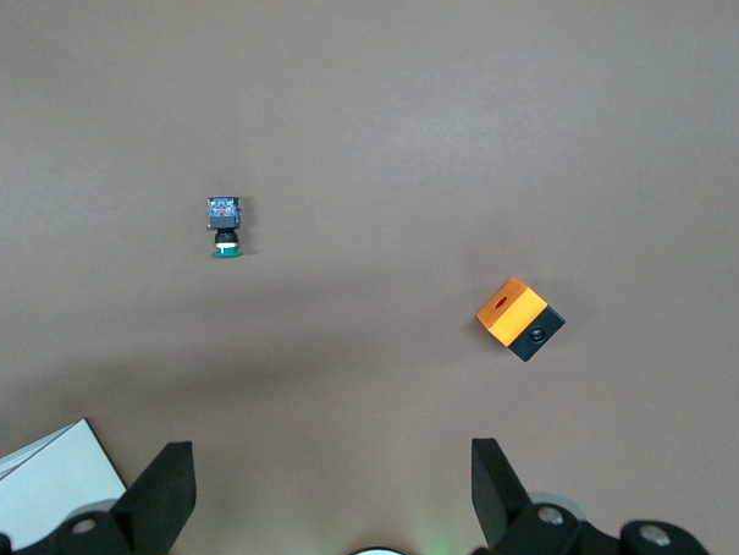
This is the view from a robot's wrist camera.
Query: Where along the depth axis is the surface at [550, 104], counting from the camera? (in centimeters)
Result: I'd estimate 60.0 centimeters.
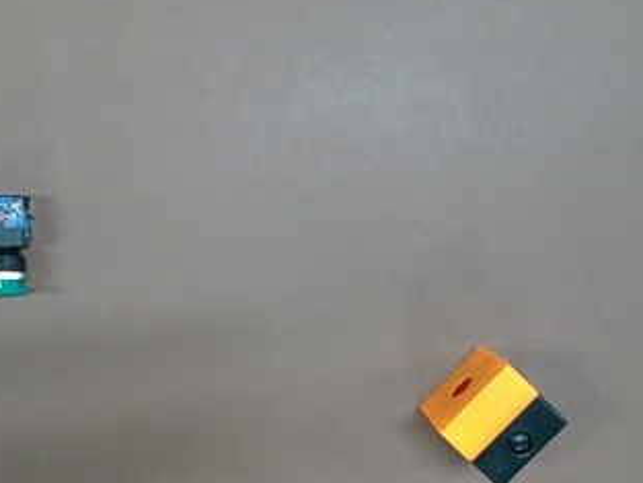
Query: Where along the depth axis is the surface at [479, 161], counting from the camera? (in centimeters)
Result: I'd estimate 64.9 centimeters.
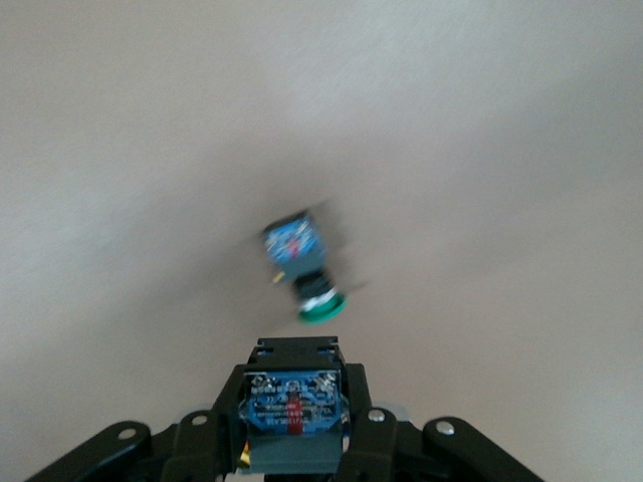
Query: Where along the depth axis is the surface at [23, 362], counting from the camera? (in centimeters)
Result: I'd estimate 33.1 centimeters.
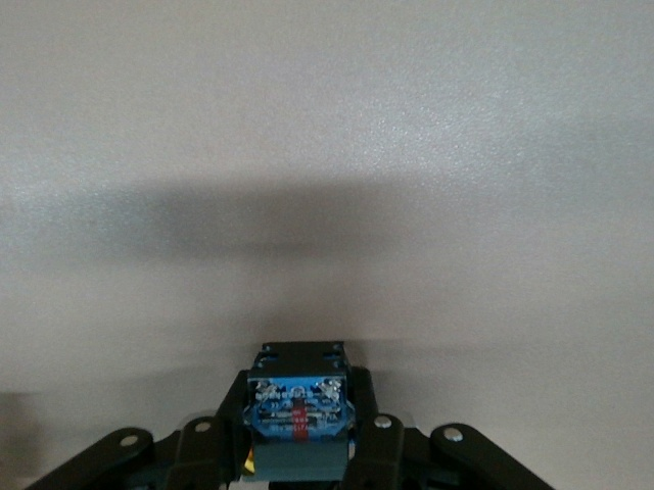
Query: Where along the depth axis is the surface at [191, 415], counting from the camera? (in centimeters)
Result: I'd estimate 15.8 centimeters.
